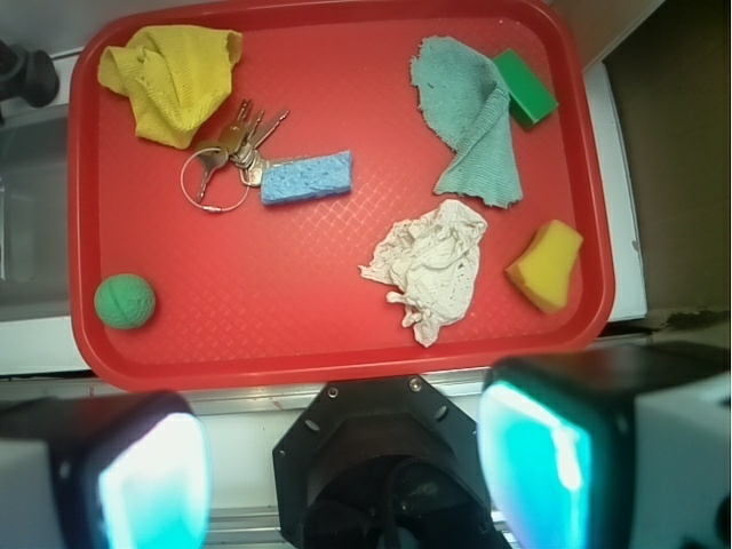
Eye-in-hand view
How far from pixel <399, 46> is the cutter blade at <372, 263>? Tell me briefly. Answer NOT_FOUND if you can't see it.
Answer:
NOT_FOUND
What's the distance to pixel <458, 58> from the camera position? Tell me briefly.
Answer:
In this image, the depth of pixel <458, 58> is roughly 28.7 centimetres.
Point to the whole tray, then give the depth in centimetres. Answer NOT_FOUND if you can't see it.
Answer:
<343, 332>, 28.3 centimetres
